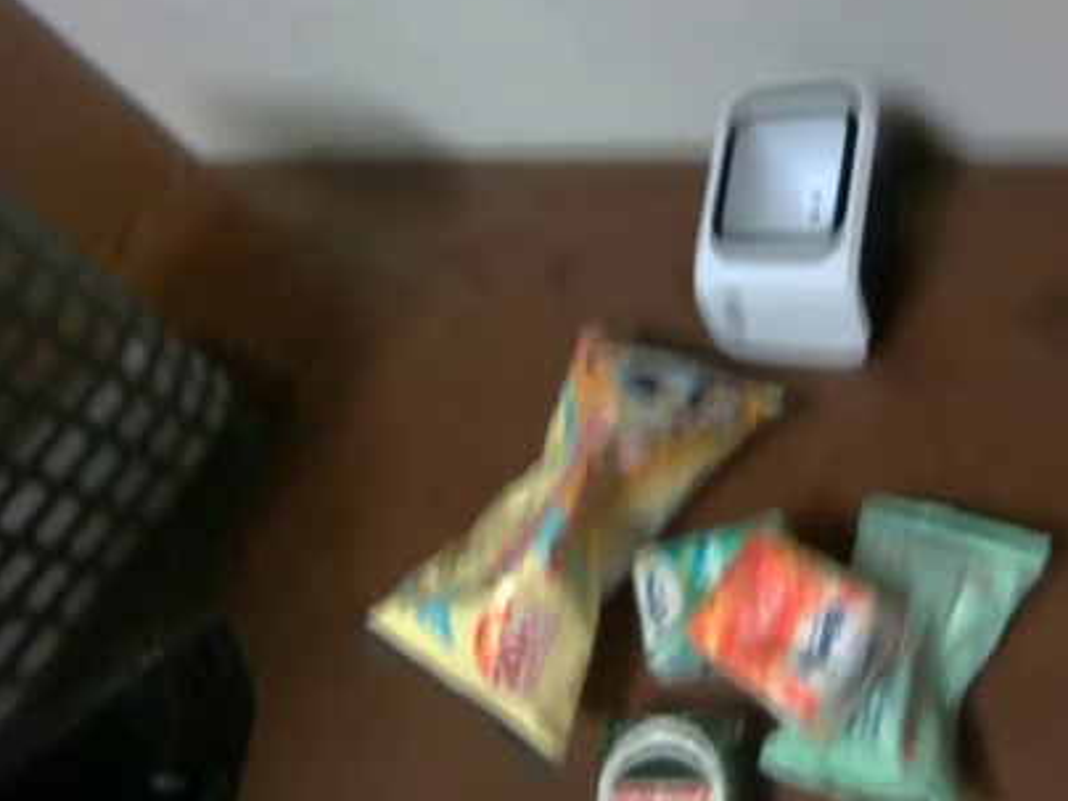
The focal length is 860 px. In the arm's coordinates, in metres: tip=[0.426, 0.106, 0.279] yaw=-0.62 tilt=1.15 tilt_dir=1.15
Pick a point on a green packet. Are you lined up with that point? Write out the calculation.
Green packet: pixel (955, 561)
Going straight down, the gripper lands: below the image
Offset right in the image ~ 0.015 m
Offset up in the image ~ 0.113 m
Image right, in the arm's axes = (cos(yaw), sin(yaw)) = (cos(-0.62), sin(-0.62)) = (0.814, -0.581)
Image up, in the arm's axes = (-sin(yaw), cos(yaw)) = (0.581, 0.814)
Move = offset right * image right + offset up * image up = 0.015 * (0.814, -0.581) + 0.113 * (0.581, 0.814) = (0.078, 0.083) m
New position = tip + move = (0.426, 0.106) + (0.078, 0.083) = (0.504, 0.189) m
Length of the move = sqrt(0.078**2 + 0.083**2) = 0.114 m
Lined up (within 0.02 m)? 0.114 >= 0.02, so no
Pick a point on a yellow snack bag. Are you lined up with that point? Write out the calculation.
Yellow snack bag: pixel (493, 614)
Going straight down, the gripper lands: below the image
Offset right in the image ~ -0.174 m
Offset up in the image ~ 0.108 m
Image right, in the arm's axes = (cos(yaw), sin(yaw)) = (cos(-0.62), sin(-0.62)) = (0.814, -0.581)
Image up, in the arm's axes = (-sin(yaw), cos(yaw)) = (0.581, 0.814)
Move = offset right * image right + offset up * image up = -0.174 * (0.814, -0.581) + 0.108 * (0.581, 0.814) = (-0.079, 0.189) m
New position = tip + move = (0.426, 0.106) + (-0.079, 0.189) = (0.347, 0.295) m
Length of the move = sqrt((-0.079)**2 + 0.189**2) = 0.205 m
Lined up (within 0.02 m)? 0.205 >= 0.02, so no
